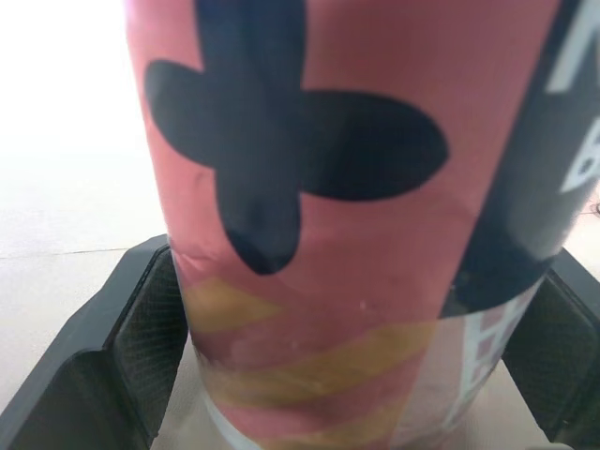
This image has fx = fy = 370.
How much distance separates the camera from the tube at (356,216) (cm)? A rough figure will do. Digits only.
4
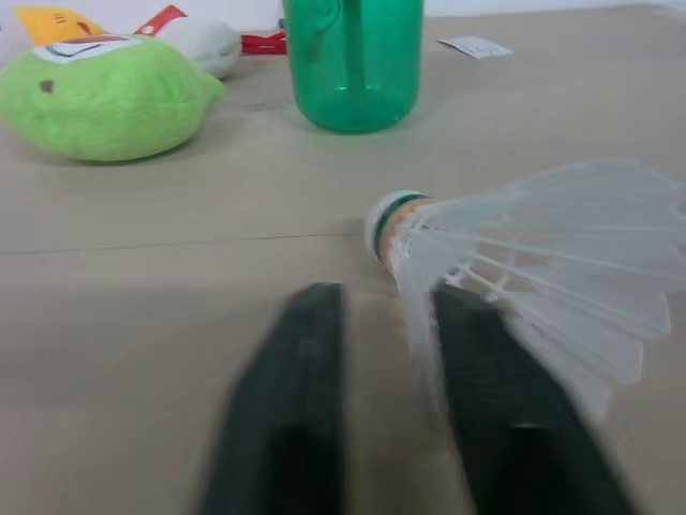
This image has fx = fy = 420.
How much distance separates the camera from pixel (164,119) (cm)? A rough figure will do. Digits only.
22
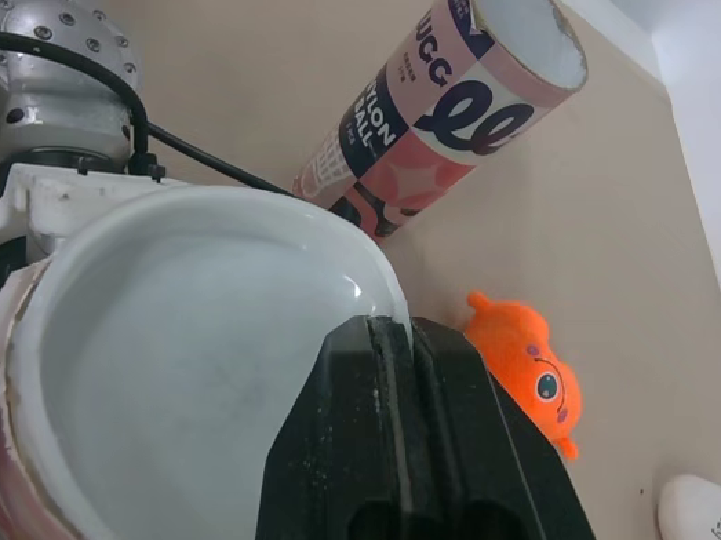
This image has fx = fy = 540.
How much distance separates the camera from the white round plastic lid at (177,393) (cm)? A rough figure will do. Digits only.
9
